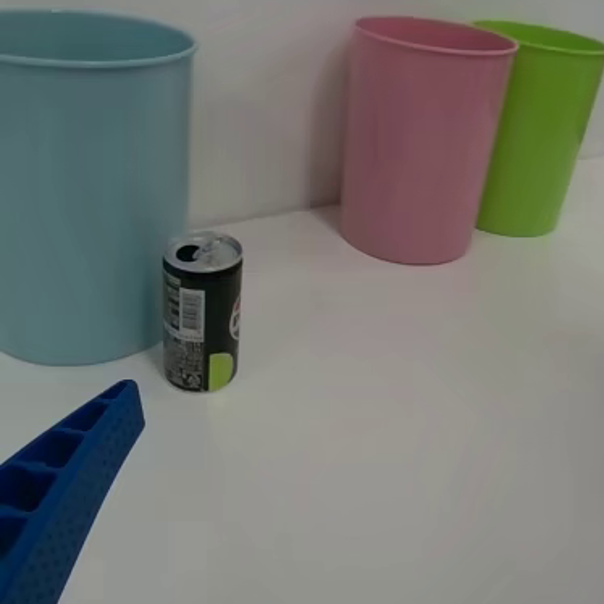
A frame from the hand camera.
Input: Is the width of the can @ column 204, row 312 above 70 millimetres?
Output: no
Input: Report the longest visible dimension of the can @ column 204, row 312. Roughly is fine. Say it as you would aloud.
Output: one hundred eleven millimetres
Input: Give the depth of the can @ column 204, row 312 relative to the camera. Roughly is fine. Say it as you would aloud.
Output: four hundred fifteen millimetres
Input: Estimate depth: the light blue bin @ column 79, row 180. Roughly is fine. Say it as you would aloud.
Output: three hundred ninety-four millimetres
